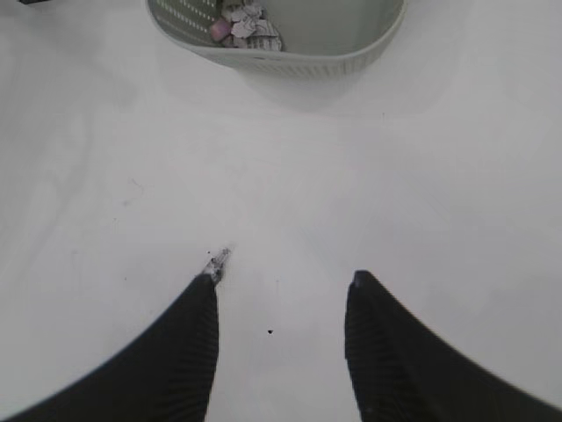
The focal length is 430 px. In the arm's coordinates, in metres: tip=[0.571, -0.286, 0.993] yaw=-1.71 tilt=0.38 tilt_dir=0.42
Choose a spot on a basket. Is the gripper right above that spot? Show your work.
Basket: at (332, 37)
Going straight down, the gripper lands at: (330, 200)
Gap right in the picture: about -0.001 m
Gap up in the picture: about 0.120 m
Picture right, in the arm's axes = (cos(yaw), sin(yaw)) = (cos(-1.71), sin(-1.71)) = (-0.139, -0.990)
Picture up, in the arm's axes = (-sin(yaw), cos(yaw)) = (0.990, -0.139)
Move = gap right * picture right + gap up * picture up = -0.001 * (-0.139, -0.990) + 0.120 * (0.990, -0.139) = (0.119, -0.016) m
New position = tip + move = (0.571, -0.286) + (0.119, -0.016) = (0.690, -0.302) m
Length of the move = sqrt(0.119^2 + (-0.016)^2) = 0.120 m
Lined up (within 0.02 m)? 0.120 >= 0.02, so no
